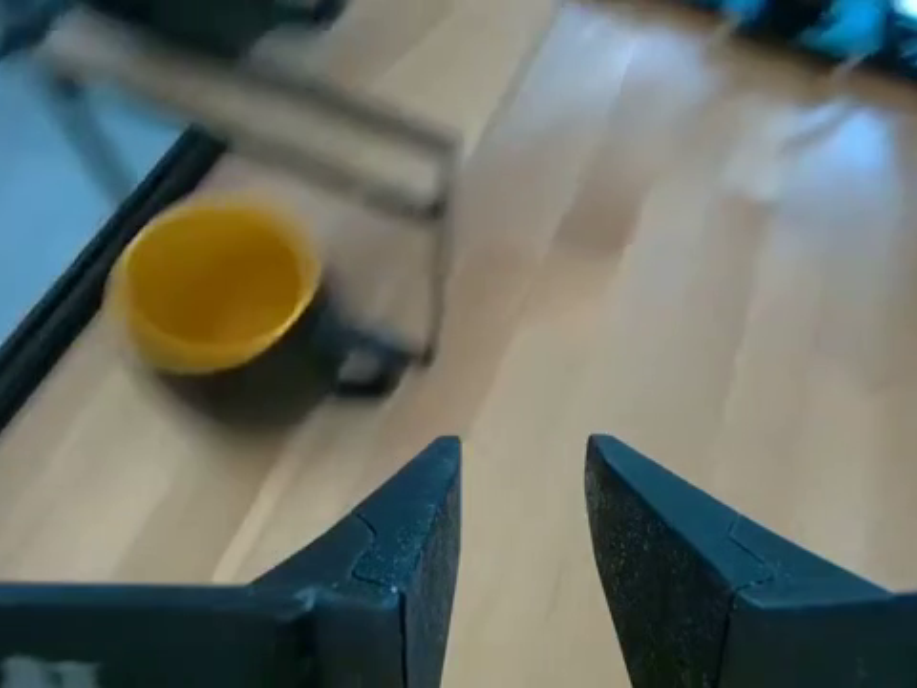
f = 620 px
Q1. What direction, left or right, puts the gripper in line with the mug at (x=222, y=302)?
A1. left

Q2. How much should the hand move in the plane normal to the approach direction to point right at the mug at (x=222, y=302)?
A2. 13.7 cm left, 3.2 cm down

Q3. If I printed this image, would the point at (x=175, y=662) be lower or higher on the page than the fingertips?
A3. lower

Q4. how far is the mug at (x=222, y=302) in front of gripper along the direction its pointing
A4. 21.5 cm

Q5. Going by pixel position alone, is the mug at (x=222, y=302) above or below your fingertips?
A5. above

